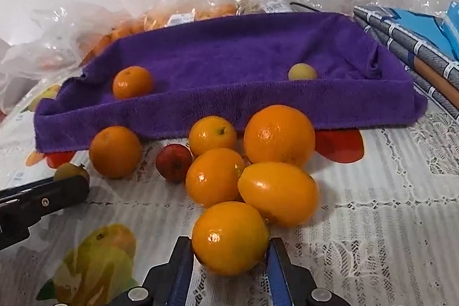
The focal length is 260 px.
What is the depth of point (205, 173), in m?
0.141
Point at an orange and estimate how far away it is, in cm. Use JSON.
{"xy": [230, 233], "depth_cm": 10.8}
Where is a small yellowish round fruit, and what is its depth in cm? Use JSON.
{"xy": [302, 71], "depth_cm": 20.6}
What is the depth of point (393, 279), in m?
0.107
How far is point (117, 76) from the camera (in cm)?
23.2
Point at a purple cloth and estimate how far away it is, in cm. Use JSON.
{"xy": [223, 67], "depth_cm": 26.8}
